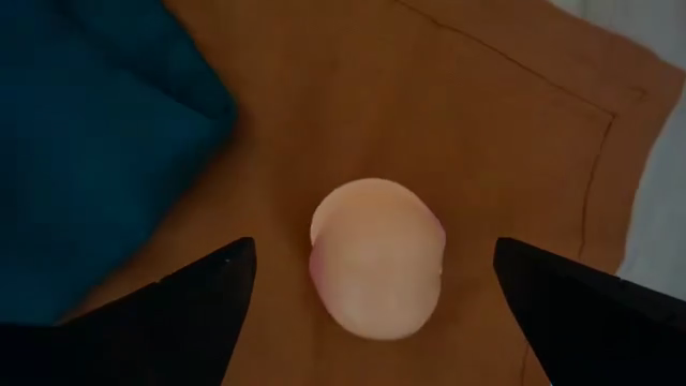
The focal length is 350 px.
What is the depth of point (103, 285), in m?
0.132
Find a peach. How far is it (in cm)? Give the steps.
Pixel: (376, 256)
Endpoints: (367, 337), (383, 179)
Size in the image = sqrt((383 - 367)^2 + (337 - 179)^2) = 159 px
Actual size: about 5.5 cm
Depth = focal length * actual size / size in the image = 350 * 5.5 / 159 = 12.1 cm
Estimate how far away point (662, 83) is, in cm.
16.0
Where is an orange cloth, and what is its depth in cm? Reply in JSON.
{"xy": [515, 139], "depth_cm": 15.3}
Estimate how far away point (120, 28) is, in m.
0.119
